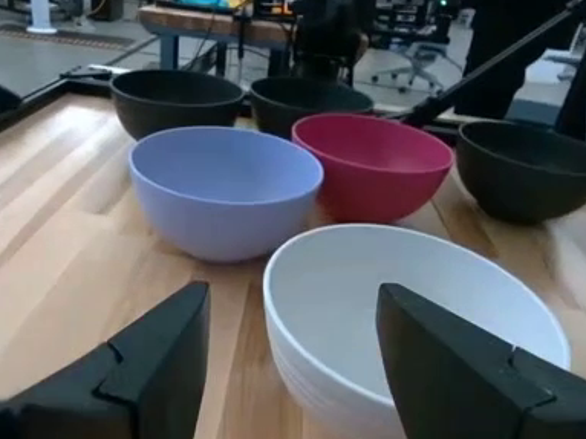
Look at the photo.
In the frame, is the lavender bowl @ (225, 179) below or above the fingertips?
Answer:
In the frame, the lavender bowl @ (225, 179) is above the fingertips.
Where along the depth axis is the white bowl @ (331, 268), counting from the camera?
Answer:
The white bowl @ (331, 268) sits about 31.6 cm away.
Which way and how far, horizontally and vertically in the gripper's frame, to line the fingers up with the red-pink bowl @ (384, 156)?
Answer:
To line the gripper up with the red-pink bowl @ (384, 156) in its own frame, it should move 12.5 cm right and 6.1 cm down.
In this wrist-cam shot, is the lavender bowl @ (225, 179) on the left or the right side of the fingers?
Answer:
Left, I think.
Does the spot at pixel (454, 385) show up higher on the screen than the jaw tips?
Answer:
No.
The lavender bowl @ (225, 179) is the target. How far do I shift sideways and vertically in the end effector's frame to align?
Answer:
To line the gripper up with the lavender bowl @ (225, 179) in its own frame, it should move 4.0 cm left and 6.4 cm down.
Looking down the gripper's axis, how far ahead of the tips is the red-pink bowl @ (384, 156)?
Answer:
Approximately 42.6 cm.
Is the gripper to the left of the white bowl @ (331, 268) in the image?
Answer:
yes
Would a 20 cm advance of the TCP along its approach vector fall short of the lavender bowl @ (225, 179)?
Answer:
yes
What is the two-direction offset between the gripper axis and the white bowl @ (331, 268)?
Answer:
In the gripper frame, pointing the fingers straight at the white bowl @ (331, 268) calls for a shift of 3.6 cm right and 8.0 cm down.
